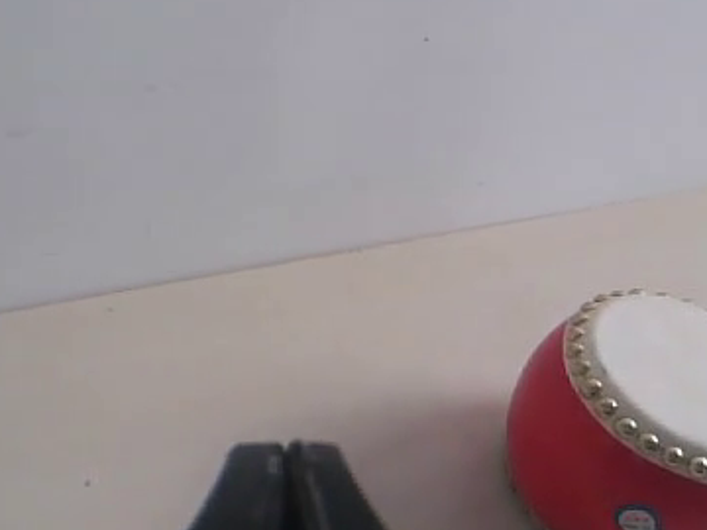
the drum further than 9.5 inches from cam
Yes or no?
yes
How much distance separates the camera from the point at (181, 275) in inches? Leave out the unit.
24.1
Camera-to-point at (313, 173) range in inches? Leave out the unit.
23.8
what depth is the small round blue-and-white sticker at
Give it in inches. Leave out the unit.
18.8
